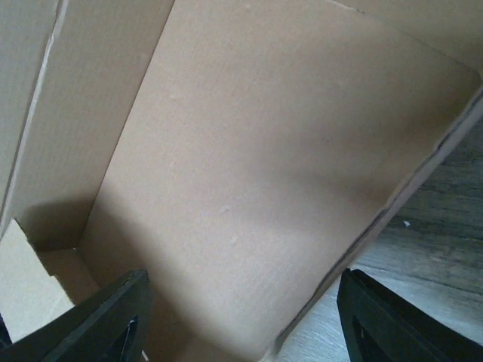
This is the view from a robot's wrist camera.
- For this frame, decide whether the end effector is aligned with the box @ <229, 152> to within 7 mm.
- no
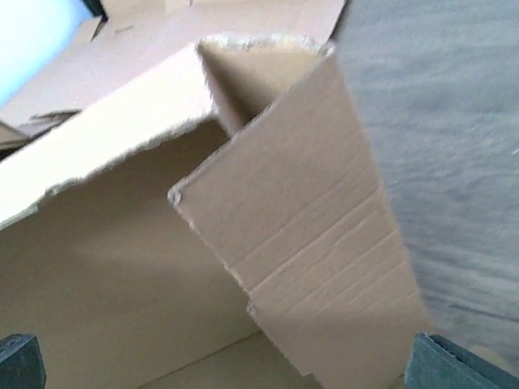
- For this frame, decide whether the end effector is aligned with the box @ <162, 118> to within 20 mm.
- no
